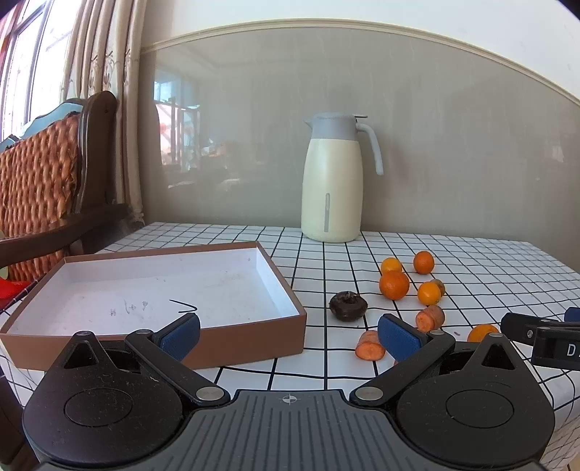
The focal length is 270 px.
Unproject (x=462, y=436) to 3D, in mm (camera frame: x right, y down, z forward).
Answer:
(37, 40, 39)

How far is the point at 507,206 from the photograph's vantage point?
1.952 feet

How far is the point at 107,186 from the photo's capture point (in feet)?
2.068

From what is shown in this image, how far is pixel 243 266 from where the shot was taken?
1.356ft

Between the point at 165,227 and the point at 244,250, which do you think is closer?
the point at 244,250

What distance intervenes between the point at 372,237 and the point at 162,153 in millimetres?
601

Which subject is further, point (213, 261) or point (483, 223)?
point (483, 223)

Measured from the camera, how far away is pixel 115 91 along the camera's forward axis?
55.4cm

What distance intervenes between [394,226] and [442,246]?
0.146 m

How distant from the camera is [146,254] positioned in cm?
36.4

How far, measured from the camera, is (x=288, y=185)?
2.165 feet

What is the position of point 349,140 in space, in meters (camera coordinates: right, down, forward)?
(0.118, -0.218, 0.499)

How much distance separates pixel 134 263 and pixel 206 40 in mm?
621

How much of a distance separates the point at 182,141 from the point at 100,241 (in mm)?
346

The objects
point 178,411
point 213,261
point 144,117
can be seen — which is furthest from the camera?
point 144,117

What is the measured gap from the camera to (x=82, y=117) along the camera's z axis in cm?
48.3

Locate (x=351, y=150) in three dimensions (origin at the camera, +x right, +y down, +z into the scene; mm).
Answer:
(121, -199, 505)

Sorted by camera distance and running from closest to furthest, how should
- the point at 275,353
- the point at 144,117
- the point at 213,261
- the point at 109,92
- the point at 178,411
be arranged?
the point at 178,411 < the point at 275,353 < the point at 213,261 < the point at 109,92 < the point at 144,117

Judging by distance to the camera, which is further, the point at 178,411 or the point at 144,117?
the point at 144,117

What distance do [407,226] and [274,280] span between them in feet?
1.543

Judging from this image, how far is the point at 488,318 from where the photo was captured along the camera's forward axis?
0.919 feet

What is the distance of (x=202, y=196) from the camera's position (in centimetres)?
69.3

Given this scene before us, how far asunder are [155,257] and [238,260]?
12.8 centimetres
